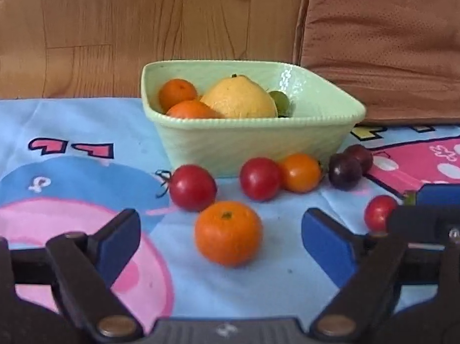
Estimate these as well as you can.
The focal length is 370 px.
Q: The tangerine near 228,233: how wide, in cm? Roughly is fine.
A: I'd estimate 4 centimeters.
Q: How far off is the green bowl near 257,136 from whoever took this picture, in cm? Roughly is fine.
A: It's roughly 25 centimeters from the lens.
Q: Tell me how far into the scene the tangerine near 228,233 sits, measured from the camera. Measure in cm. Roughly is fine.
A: 18 centimeters or so.
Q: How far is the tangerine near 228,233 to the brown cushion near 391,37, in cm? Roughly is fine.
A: Somewhere around 45 centimeters.
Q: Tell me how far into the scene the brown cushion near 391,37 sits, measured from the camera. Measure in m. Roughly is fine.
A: 0.51 meters, roughly.
